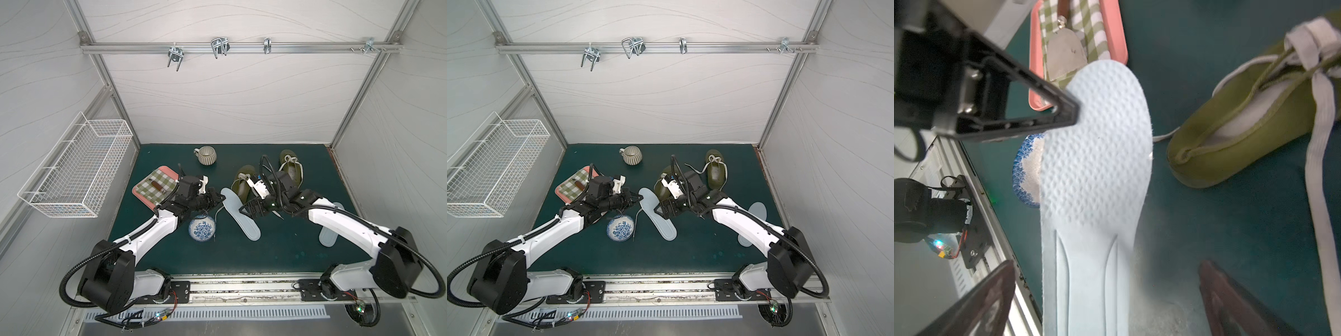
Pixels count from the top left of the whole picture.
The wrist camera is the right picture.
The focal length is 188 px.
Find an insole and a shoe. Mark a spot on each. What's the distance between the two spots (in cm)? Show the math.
Insole: at (1097, 174), depth ≈ 13.7 cm
Shoe: at (1251, 116), depth ≈ 18.7 cm
Gap in the image plane ≈ 16.1 cm
Depth gap = 18.7 - 13.7 = 5.0 cm
Straight-line distance = √(gap in the image plane² + depth gap²) = √(16.1² + 5.0²) = 16.9 cm
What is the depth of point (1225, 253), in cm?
20.7
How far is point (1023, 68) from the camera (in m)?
0.124
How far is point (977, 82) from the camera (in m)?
0.120
